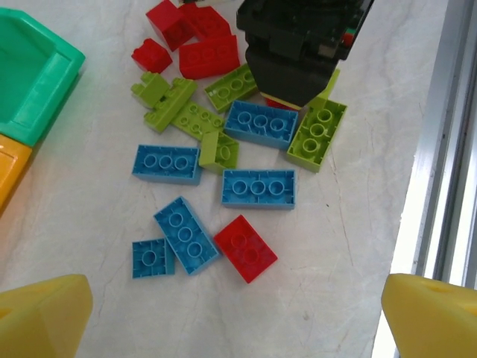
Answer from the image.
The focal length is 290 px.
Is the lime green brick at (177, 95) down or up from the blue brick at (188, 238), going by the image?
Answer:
up
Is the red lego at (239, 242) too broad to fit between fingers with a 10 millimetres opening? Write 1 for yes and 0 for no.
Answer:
1
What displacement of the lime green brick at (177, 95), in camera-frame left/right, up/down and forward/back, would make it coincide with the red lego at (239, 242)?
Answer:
right by 62 millimetres / down by 138 millimetres / back by 55 millimetres
